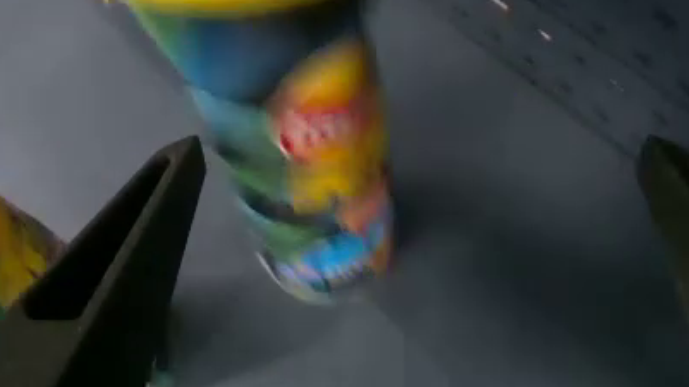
What's the camera's distance to the point at x=545, y=301? Reply in plain English.
Close to 255 millimetres.

What's the distance from my viewpoint to the point at x=337, y=331? Reply in plain English.
254 millimetres from the camera.

distance the point at x=456, y=42 and the point at x=337, y=331
Reply in plain English.
Approximately 179 millimetres.

With the point at x=457, y=356 as zero, what's the depth of the point at x=62, y=214? Reply in plain English.
Just about 44 millimetres.

How far does the point at x=262, y=308 lie from the point of view of this shot? Reply in plain English.
I'd estimate 261 millimetres.

Which would the camera see as farther away: the point at x=595, y=346 or the point at x=456, y=42? Reply in plain English.
The point at x=456, y=42, by depth.

How far apart, point to point, are the point at x=457, y=356 and the point at x=262, y=308? Reply in plain English.
Just about 90 millimetres.

